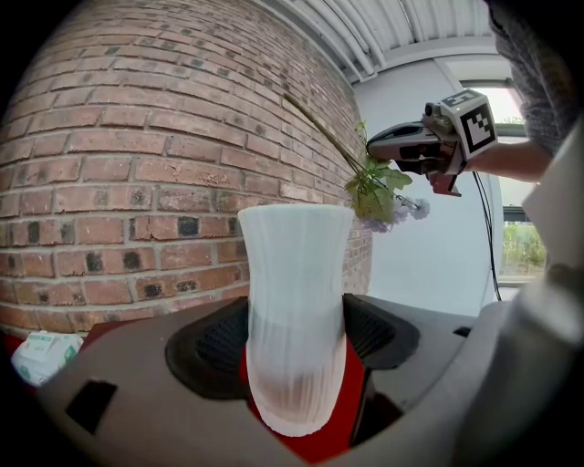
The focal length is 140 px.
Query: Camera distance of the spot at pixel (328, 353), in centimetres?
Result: 6.6
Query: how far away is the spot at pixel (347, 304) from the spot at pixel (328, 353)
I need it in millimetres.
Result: 33
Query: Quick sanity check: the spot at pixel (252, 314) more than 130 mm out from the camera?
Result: Nope
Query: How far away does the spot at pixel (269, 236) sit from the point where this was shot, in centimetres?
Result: 6.2
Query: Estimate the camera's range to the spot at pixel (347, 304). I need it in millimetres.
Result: 78
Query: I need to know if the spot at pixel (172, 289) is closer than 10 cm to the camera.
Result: Nope
